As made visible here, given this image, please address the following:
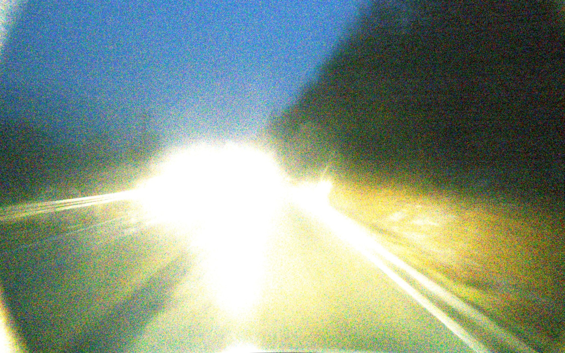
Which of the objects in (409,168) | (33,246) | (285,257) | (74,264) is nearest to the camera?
(74,264)

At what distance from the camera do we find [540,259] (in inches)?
266

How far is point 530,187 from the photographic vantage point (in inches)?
368

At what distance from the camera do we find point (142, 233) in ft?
40.2

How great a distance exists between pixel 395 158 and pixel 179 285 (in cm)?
2176

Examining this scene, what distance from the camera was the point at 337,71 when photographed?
38.6 meters

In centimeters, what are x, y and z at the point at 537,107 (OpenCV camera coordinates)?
(638, -161, 1208)

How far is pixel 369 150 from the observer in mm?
31653

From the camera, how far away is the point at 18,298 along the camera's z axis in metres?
5.92

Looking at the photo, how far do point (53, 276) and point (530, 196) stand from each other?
27.0ft

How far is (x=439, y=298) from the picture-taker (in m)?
5.98

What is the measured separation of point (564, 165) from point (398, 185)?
9750mm

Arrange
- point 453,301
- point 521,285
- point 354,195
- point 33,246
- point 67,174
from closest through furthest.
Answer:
point 453,301 < point 521,285 < point 33,246 < point 354,195 < point 67,174

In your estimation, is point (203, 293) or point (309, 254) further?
point (309, 254)

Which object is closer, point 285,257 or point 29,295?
point 29,295

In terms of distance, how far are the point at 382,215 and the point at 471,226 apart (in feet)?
19.8

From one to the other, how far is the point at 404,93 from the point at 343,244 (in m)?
16.7

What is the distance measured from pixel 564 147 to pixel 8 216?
41.3 ft

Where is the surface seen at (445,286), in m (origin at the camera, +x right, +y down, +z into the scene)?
(2.11, 1.44, 6.33)

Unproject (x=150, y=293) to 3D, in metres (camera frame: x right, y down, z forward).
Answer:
(-1.66, 1.40, 5.80)

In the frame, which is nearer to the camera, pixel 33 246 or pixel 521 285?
pixel 521 285

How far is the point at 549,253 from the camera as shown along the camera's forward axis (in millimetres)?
6769

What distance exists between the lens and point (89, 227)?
13634mm
